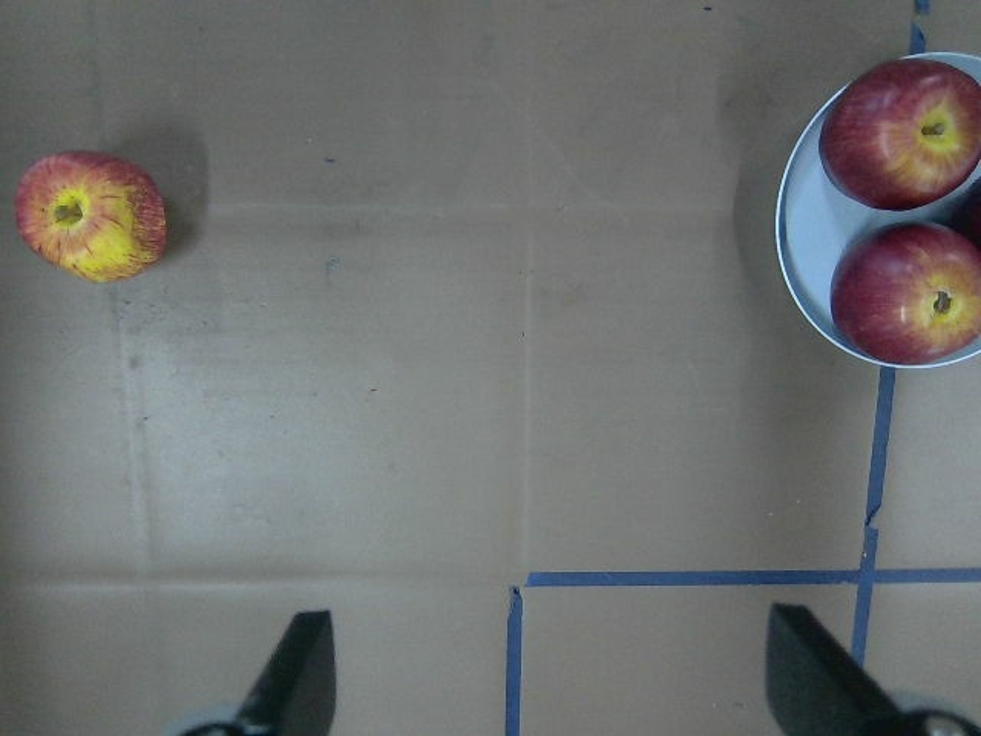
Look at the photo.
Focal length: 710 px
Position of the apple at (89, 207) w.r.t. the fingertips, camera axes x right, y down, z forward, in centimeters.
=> (-22.3, -14.0, 20.5)
